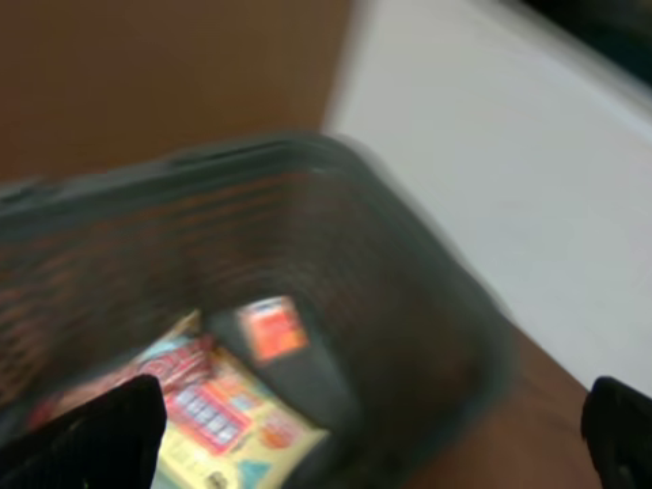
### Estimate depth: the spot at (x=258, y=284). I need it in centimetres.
54.2 centimetres

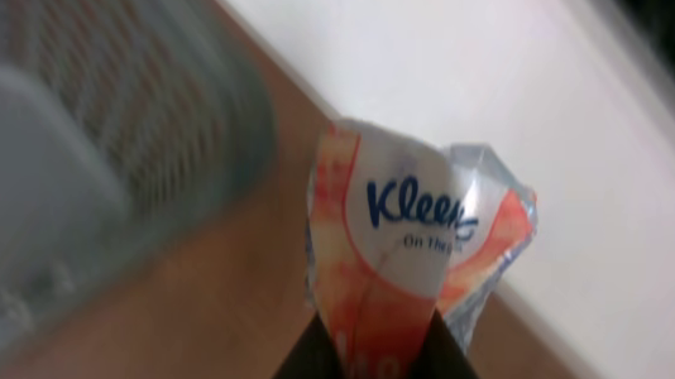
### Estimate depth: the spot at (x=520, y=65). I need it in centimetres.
46.0 centimetres

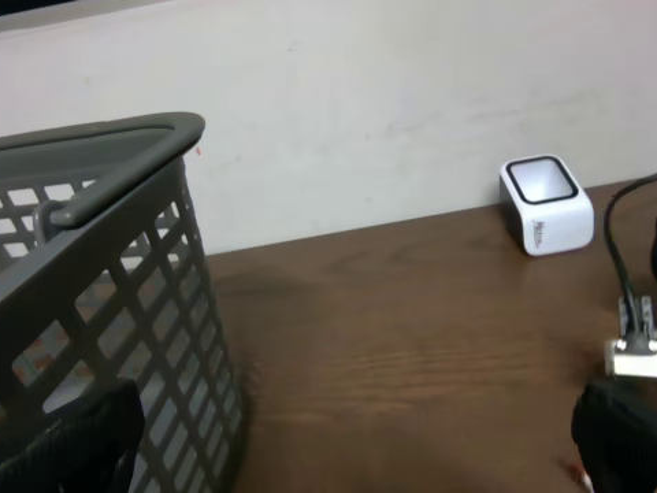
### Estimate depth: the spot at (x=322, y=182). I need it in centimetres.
66.7 centimetres

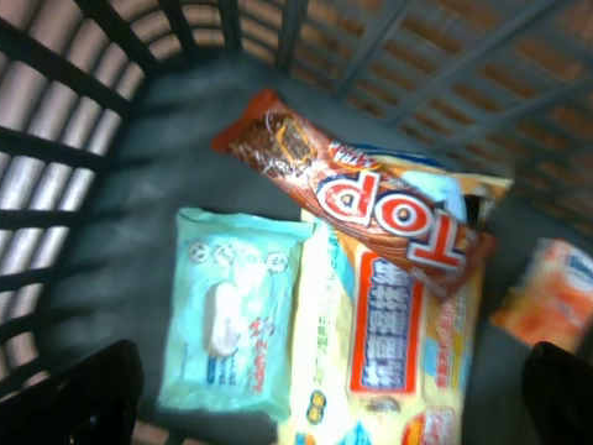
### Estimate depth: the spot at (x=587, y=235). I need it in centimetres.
25.4 centimetres

